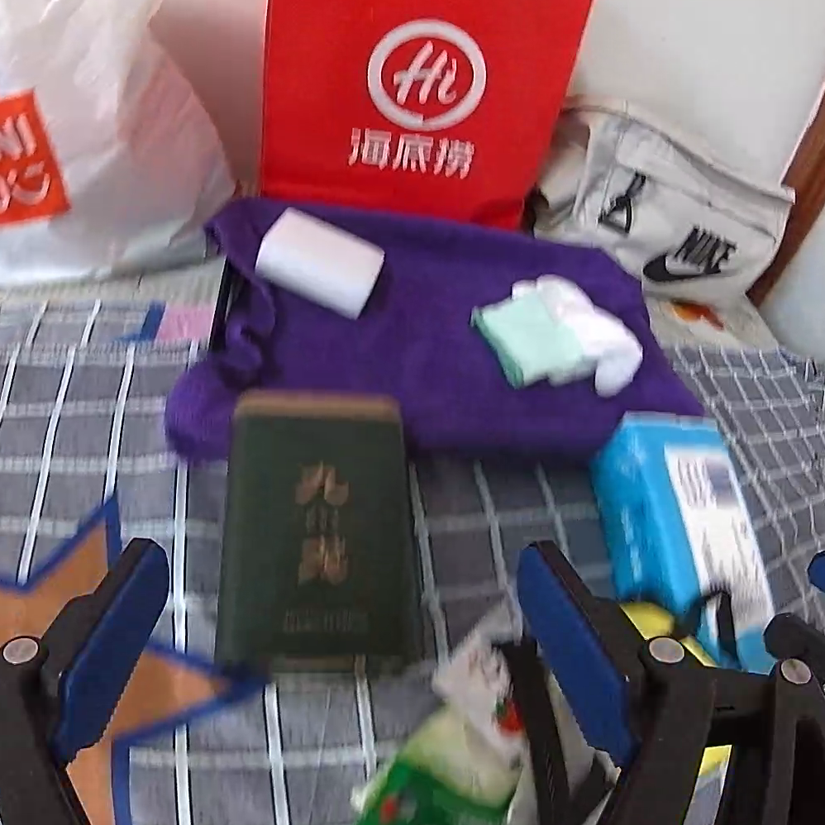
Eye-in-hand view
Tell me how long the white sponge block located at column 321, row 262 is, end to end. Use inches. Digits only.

3.3

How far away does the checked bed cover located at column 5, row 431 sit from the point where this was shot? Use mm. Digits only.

263

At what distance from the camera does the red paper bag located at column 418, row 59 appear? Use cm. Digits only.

28.7

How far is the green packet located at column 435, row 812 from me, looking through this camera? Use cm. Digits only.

14.9

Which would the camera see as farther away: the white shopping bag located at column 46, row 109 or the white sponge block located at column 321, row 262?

white sponge block

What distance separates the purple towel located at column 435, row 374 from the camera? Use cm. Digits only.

32.9

